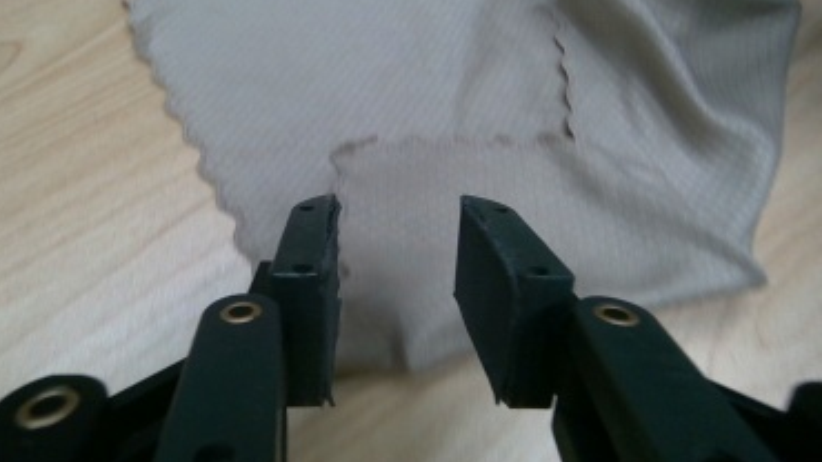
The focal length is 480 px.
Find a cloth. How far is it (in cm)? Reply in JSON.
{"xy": [549, 76], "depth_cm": 17.4}
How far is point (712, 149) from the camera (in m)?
0.163
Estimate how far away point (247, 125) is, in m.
0.161
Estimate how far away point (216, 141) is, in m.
0.158
